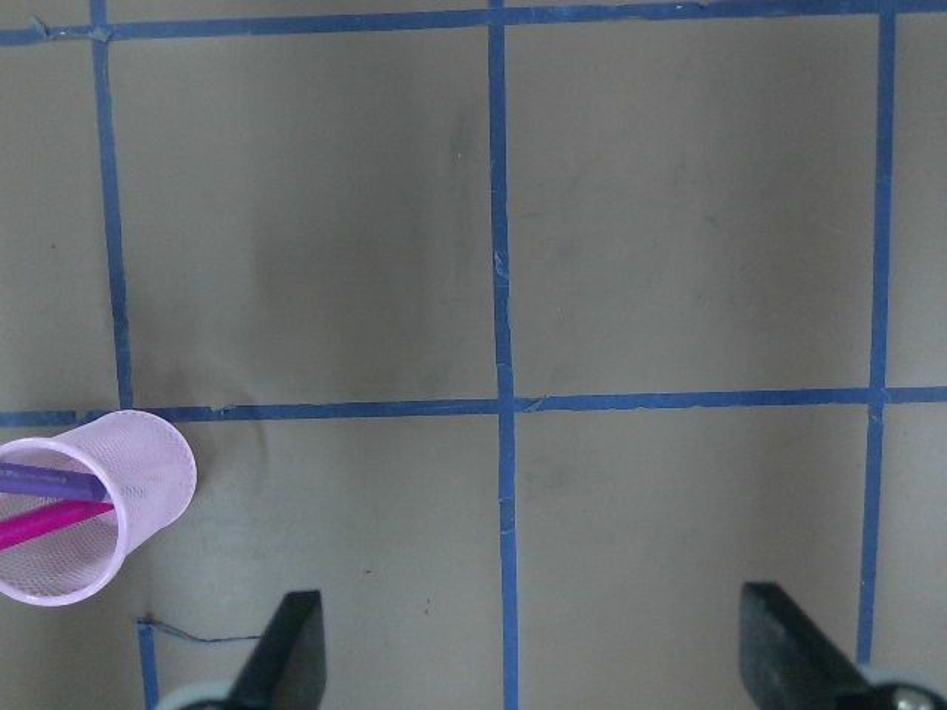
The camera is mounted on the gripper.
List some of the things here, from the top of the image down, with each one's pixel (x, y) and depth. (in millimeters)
pink mesh pen holder: [147, 471], 397 mm
purple marker: [15, 478], 362 mm
pink marker: [51, 518], 379 mm

